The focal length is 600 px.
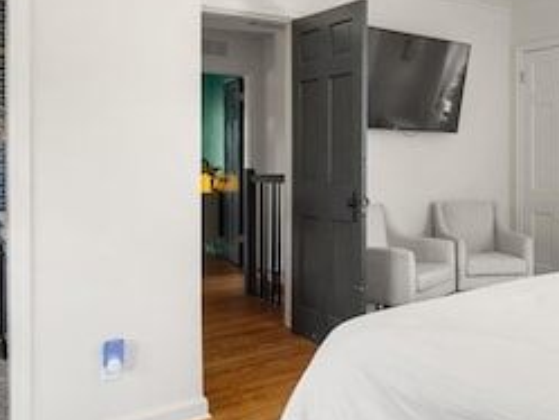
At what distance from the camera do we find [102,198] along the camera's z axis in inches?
114

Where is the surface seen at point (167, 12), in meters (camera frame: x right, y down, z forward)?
(-0.49, -0.93, 2.95)

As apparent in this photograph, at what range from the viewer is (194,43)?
3.01 meters

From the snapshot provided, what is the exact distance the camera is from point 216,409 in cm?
323

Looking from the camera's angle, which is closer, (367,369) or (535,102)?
(367,369)

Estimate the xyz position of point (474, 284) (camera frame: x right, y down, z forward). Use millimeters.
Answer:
(1455, 549, 4313)

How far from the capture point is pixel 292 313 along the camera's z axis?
14.8 ft

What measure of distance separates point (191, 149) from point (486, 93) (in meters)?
3.08

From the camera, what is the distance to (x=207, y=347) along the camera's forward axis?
430 centimetres

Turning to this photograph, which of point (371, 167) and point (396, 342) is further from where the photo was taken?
point (371, 167)

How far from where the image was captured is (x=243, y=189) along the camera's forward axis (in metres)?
6.21

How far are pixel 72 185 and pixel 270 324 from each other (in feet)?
7.58

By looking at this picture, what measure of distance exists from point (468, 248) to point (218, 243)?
3.97 meters

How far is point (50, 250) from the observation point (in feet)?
9.24

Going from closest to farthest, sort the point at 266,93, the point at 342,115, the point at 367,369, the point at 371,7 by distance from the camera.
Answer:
the point at 367,369 → the point at 342,115 → the point at 371,7 → the point at 266,93

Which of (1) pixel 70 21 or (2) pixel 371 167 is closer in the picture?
(1) pixel 70 21

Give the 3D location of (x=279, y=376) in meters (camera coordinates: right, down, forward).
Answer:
(0.04, 0.94, 3.64)

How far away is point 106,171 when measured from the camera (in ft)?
9.49

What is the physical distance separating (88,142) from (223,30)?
11.6 ft

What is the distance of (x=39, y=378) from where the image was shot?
2.83 m

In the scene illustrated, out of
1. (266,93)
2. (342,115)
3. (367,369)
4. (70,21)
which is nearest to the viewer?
(367,369)

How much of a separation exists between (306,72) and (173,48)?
131 centimetres

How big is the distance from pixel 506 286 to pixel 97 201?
178 cm
